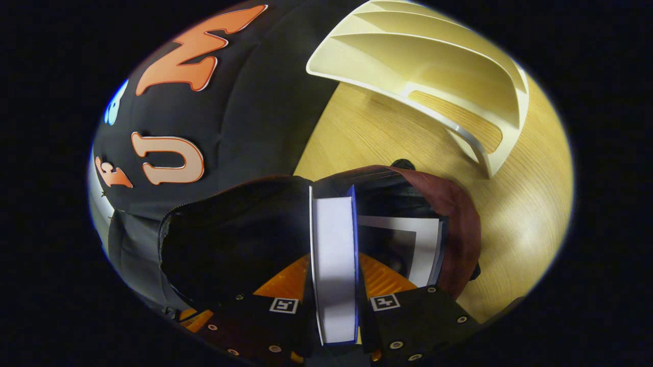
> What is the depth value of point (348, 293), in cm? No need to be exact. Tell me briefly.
Close to 9 cm.
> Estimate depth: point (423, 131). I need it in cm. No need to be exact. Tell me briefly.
The camera is 23 cm from point (423, 131).
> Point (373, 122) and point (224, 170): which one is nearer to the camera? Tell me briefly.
The nearer one is point (373, 122).
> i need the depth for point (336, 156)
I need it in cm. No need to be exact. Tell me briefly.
About 45 cm.
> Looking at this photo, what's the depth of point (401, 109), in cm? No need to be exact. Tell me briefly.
About 27 cm.
